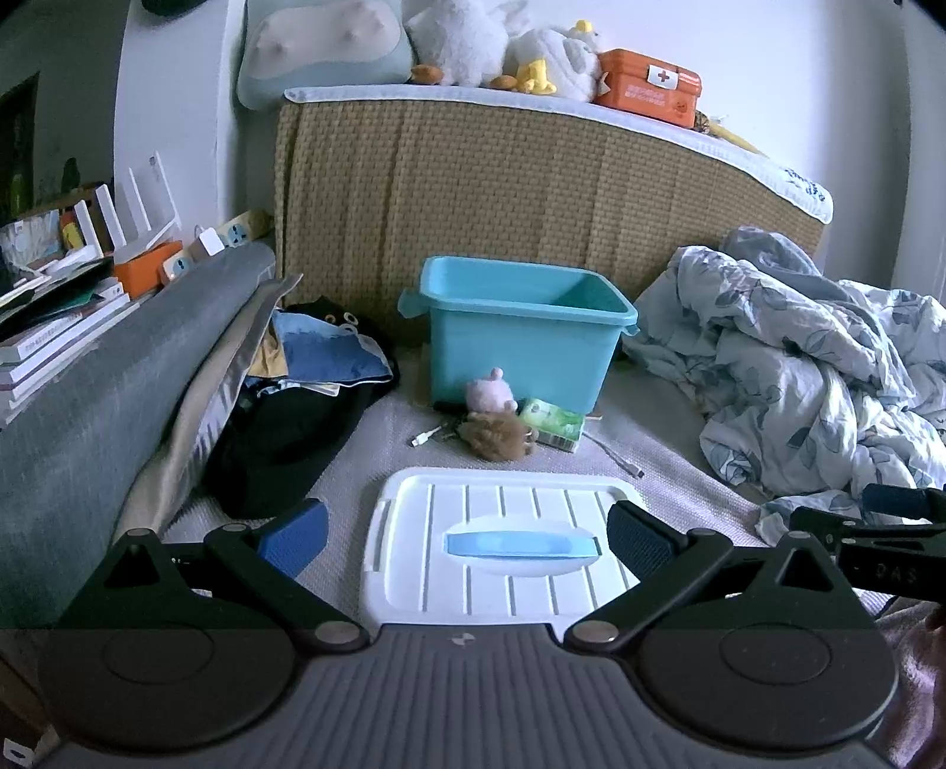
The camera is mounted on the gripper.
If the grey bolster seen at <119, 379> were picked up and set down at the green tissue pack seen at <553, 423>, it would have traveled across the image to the right.
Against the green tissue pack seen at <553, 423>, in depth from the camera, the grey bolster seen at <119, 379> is closer.
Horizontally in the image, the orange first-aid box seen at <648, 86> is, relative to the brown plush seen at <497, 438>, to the right.
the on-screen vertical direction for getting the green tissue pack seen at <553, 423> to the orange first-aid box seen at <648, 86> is up
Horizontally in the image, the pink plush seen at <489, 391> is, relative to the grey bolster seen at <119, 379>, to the right.
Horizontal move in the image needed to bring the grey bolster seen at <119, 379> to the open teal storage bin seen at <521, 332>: right.
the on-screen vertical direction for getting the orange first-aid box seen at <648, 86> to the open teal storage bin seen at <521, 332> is down
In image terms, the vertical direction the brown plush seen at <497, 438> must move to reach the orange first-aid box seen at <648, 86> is up.
